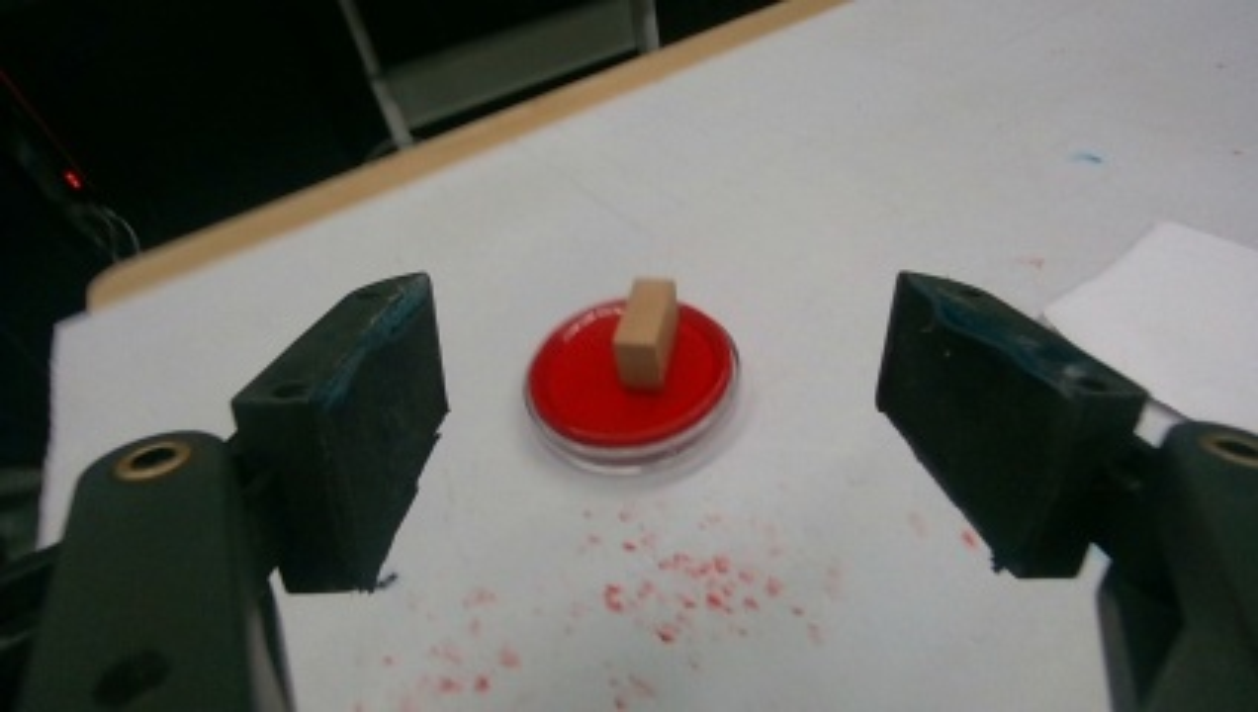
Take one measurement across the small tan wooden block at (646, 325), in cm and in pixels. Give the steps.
Actual span ≈ 4.0 cm
Opposite edges: (634, 388), (655, 280)
Apparent span = √((655 - 634)² + (388 - 280)²) = 110 px
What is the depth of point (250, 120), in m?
1.540
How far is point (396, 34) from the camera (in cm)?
152.1
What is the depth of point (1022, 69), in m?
0.395
